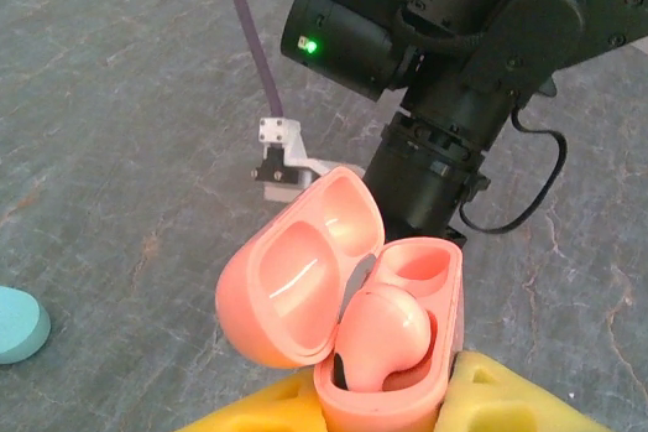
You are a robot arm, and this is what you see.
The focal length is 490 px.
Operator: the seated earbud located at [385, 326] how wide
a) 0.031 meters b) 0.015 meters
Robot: b
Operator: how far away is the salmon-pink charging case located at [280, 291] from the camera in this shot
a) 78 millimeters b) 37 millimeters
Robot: a
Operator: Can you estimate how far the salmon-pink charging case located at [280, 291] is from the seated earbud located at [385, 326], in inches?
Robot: 0.7 inches.
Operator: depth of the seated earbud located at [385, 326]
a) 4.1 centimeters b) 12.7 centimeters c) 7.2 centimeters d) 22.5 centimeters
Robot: c
